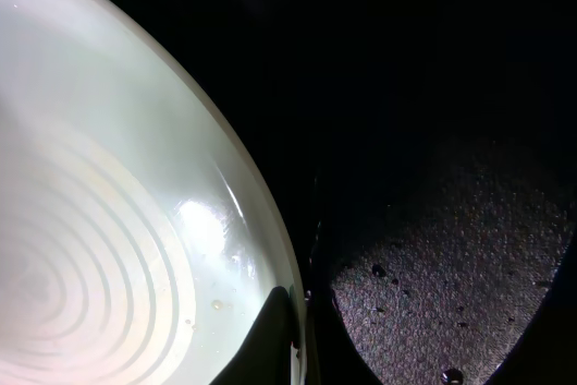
As viewed by the camera, the gripper fingers sit, relative to the black tray at (x=461, y=264), on the left.
The sideways direction that takes the gripper away from the pale plate at (x=81, y=243) is right.
The vertical direction in the image that takes the gripper toward the black tray at (x=461, y=264) is up.
